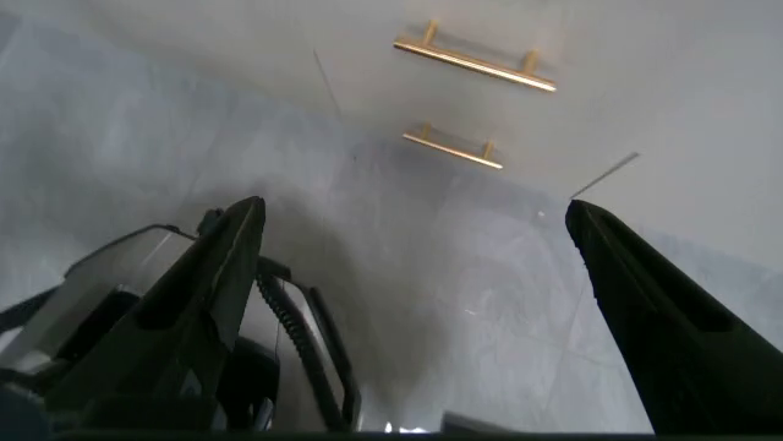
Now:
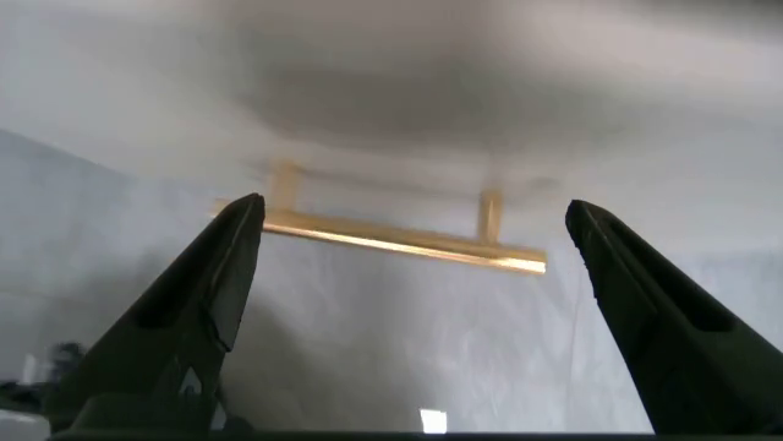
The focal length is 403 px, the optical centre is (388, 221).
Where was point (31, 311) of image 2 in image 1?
[168, 207]
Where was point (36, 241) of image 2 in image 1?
[180, 159]
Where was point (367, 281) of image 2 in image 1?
[415, 233]
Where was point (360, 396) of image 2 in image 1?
[392, 320]
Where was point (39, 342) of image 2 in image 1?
[170, 229]
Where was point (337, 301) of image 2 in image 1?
[389, 244]
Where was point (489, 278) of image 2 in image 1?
[513, 251]
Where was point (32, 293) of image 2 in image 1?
[171, 194]
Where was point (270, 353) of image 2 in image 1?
[331, 273]
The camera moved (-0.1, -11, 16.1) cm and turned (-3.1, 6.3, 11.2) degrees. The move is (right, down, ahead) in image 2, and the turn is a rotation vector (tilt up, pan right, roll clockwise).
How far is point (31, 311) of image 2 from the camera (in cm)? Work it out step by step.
In image 1: (168, 207)
Lens distortion: small
Without the rotation = (168, 207) rotated by (3.1, -6.3, -11.2) degrees = (106, 234)
Shift in y = 234 - 311 = -77 px
Pixels from centre = 234 - 221 = 13 px
Depth = (focal length × move down - pixels from centre × move ahead) / shift = (403 × (-11) - 13 × 16.1) / (-77) = (-4433 - 209.3) / (-77) = -4642.3 / (-77) = 60.3 cm
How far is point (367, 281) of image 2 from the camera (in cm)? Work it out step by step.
In image 1: (415, 233)
Lens distortion: small
Without the rotation = (415, 233) rotated by (3.1, -6.3, -11.2) degrees = (371, 210)
Shift in y = 210 - 281 = -71 px
Pixels from centre = 210 - 221 = -11 px
Depth = (focal length × move down - pixels from centre × move ahead) / shift = (403 × (-11) - (-11) × 16.1) / (-71) = (-4433 - (-177.1)) / (-71) = -4255.9 / (-71) = 59.9 cm
